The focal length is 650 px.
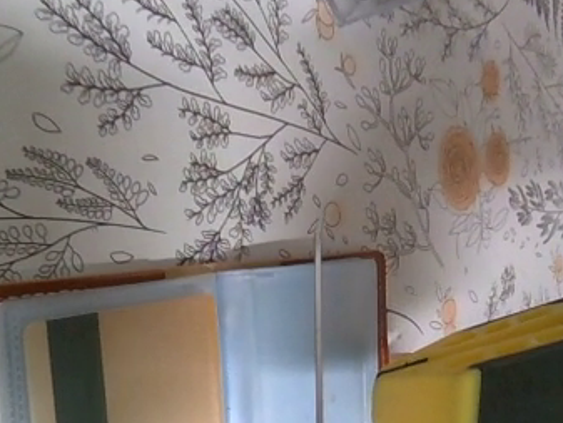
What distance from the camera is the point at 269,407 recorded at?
0.630 feet

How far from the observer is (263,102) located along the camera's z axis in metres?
0.207

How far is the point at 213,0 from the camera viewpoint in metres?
0.193

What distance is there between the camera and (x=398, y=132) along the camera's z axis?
264mm

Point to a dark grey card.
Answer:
(318, 350)

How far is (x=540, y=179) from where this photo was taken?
0.372 meters

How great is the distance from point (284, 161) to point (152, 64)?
0.055 meters

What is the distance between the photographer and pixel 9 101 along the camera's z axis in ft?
0.487

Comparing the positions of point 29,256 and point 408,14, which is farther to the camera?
point 408,14

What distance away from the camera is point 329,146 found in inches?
9.08

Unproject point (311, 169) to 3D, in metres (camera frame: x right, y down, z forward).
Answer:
(0.010, -0.014, 0.223)

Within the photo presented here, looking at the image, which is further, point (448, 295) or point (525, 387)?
point (448, 295)

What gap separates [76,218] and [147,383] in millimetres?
44

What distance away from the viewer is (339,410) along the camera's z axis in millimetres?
225

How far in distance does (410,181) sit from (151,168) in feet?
0.422

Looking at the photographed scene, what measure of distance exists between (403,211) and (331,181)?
48mm

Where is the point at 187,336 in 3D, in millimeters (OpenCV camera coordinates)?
(-24, 33, 168)

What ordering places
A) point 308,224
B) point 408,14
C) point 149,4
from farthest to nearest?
point 408,14 > point 308,224 > point 149,4
